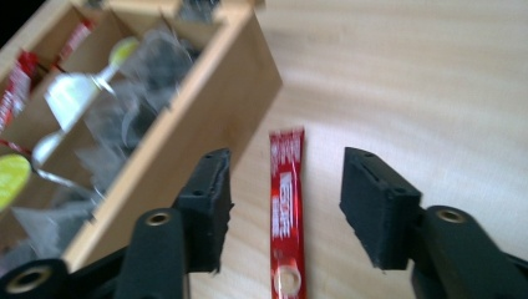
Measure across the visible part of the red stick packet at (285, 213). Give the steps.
Actual size ≈ 2.0 cm
Edges: (270, 213), (301, 213)
Size in pixels = 301 − 270 = 31 px
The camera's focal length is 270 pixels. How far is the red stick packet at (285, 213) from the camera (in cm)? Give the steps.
Distance from the camera = focal length × actual size / size in pixels = 270 × 2.0 / 31 = 17.4 cm
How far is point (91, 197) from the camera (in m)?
0.175
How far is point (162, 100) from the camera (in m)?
0.174
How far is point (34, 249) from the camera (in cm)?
16.0
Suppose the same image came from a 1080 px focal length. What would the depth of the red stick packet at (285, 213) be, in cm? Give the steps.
Distance from the camera = focal length × actual size / size in pixels = 1080 × 2.0 / 31 = 69.7 cm
